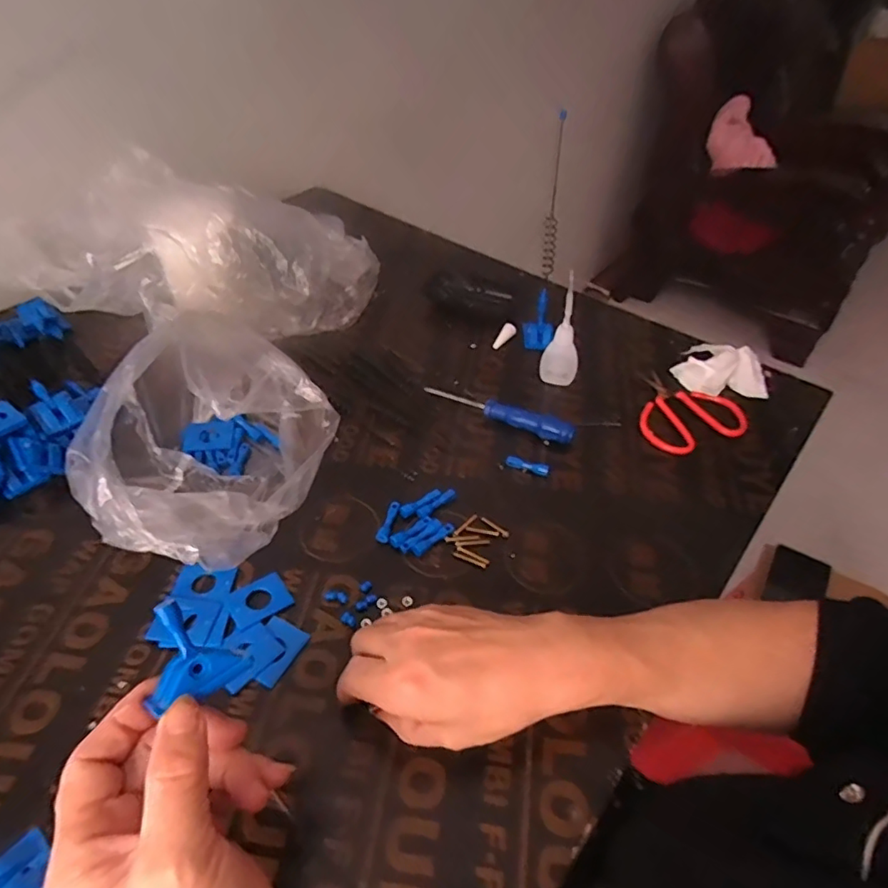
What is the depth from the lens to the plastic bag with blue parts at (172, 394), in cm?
45.0
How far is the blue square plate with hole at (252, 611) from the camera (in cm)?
40.8
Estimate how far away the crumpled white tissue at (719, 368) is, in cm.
58.4
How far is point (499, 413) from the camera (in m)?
0.54
